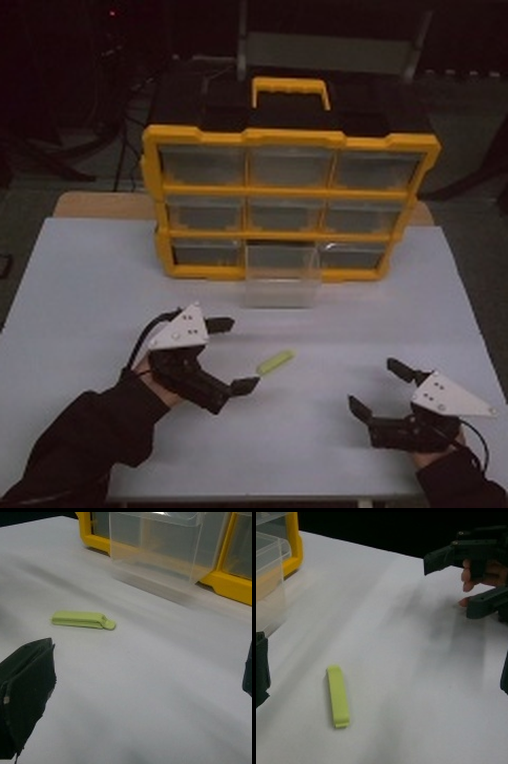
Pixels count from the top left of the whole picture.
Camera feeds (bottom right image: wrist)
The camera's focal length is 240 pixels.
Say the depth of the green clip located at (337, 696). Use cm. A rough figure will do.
20 cm
